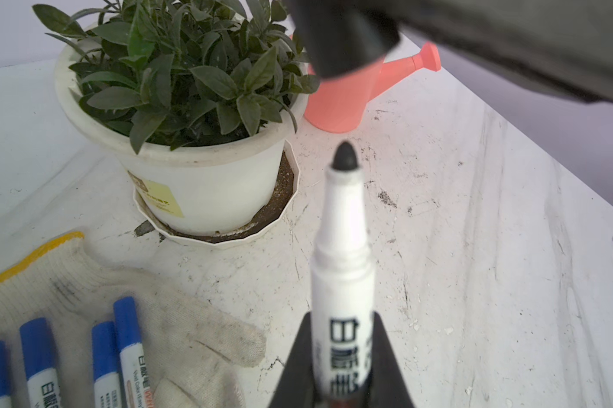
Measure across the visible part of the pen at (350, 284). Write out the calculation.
Real size ~ 1.2 cm
Endpoints: (312, 284), (374, 284)
Size in pixels = 374 - 312 = 62 px
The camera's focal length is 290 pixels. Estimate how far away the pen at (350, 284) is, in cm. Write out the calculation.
Distance = focal length * real size / size in pixels = 290 * 1.2 / 62 = 5.6 cm
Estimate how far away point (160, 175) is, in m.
0.191
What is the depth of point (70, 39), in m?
0.180
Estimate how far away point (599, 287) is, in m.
0.379
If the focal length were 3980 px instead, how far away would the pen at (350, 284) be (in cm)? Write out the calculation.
Distance = focal length * real size / size in pixels = 3980 * 1.2 / 62 = 77.0 cm
